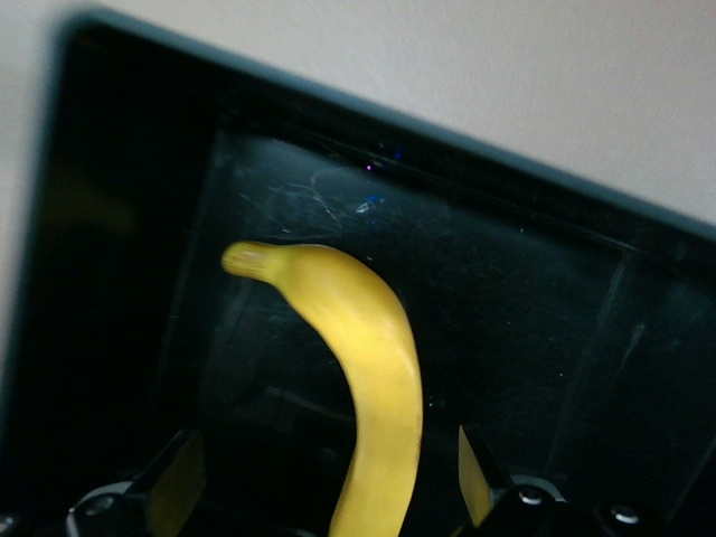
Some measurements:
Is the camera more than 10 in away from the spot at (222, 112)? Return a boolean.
false
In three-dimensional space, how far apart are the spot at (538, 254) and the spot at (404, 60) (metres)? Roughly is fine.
about 0.11 m
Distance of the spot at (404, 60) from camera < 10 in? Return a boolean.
true
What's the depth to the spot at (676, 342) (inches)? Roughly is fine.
about 9 in
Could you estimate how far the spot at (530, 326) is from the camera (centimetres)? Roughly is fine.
about 22 cm
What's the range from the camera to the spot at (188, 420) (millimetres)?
about 243 mm
